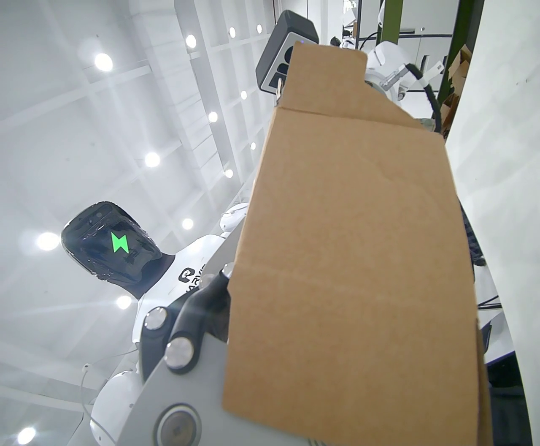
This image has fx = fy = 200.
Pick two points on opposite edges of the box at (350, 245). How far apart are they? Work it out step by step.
Real span ~ 7.0 cm
Opposite edges: (240, 239), (468, 253)
Span in the image = sqrt((468 - 240)**2 + (253 - 239)**2) = 228 px
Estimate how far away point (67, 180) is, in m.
2.575
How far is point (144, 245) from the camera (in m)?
0.516
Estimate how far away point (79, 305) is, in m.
2.760
